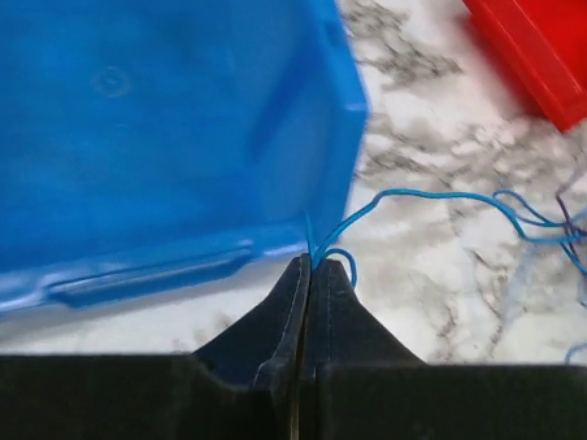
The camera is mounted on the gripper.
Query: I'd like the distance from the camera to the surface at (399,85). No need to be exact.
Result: About 13 inches.
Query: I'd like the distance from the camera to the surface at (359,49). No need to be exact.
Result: About 13 inches.
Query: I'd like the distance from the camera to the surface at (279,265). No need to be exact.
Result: About 11 inches.
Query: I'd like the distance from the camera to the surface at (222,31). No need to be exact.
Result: About 11 inches.
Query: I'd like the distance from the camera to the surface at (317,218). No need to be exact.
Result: About 8 inches.
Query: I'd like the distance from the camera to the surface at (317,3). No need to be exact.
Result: About 7 inches.
